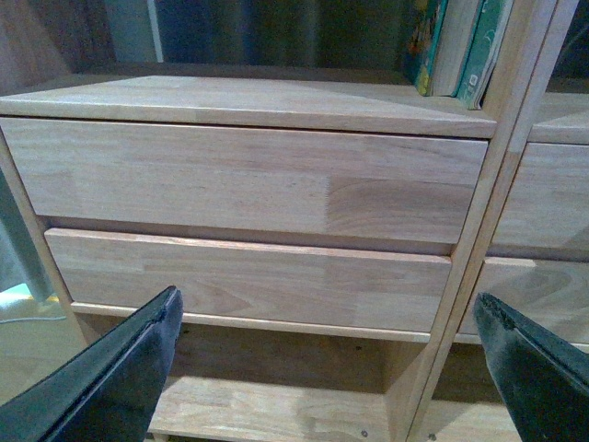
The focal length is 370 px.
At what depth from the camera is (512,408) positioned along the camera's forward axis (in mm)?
86

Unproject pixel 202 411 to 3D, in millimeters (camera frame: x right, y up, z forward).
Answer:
(-202, -406, 801)

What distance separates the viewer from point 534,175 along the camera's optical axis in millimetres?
396

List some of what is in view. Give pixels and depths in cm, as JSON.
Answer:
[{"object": "drawer fronts", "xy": [248, 180], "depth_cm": 43.0}]

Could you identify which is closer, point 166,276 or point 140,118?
point 140,118

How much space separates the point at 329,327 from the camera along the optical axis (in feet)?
1.804

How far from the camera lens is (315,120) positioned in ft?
1.272

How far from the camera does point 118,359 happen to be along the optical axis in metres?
0.071

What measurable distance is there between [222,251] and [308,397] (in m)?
0.511

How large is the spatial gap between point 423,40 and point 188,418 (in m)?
0.829

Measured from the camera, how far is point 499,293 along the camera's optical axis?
489 mm

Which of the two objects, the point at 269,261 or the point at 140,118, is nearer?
the point at 140,118

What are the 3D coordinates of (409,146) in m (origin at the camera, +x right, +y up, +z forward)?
(0.124, 0.084, 0.391)

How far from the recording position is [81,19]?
0.561 m

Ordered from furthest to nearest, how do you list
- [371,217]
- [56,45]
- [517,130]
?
[56,45]
[371,217]
[517,130]

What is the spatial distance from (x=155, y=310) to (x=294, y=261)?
0.404m

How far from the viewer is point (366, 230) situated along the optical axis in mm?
454

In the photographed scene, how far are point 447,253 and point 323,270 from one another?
0.162m
